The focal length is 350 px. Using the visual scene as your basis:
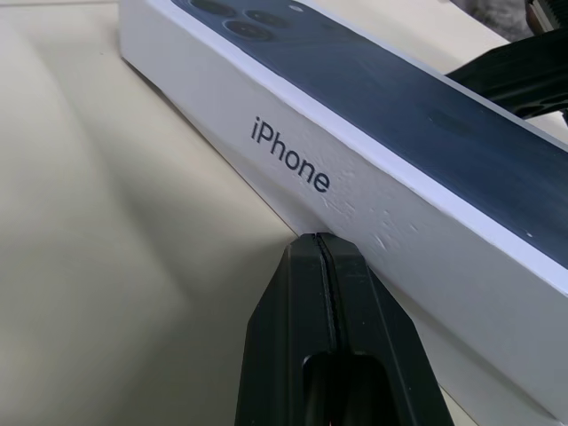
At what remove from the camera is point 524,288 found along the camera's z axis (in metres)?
0.066

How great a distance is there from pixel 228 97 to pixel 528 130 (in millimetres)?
115

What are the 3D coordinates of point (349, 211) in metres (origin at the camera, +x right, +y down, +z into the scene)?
(0.016, -0.001, 0.086)

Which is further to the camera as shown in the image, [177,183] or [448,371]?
[177,183]

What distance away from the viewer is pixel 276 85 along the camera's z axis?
0.091 metres

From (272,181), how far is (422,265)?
4.8cm

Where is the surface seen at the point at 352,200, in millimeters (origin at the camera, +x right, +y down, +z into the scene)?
(16, -3, 84)

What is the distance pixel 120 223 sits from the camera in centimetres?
10.6

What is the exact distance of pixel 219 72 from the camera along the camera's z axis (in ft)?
0.335

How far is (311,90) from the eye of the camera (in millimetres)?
95

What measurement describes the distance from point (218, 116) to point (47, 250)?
0.062m

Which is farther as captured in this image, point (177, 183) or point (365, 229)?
point (177, 183)

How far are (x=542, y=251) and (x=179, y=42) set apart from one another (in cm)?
11.4

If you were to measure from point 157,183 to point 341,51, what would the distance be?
85mm

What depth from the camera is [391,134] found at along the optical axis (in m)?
0.088

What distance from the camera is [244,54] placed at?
0.332 feet

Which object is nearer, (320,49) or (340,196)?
(340,196)

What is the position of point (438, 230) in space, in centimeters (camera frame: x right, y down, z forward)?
(3.2, 0.3, 7.2)

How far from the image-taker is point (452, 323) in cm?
7.8

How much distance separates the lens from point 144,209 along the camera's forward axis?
0.363 ft
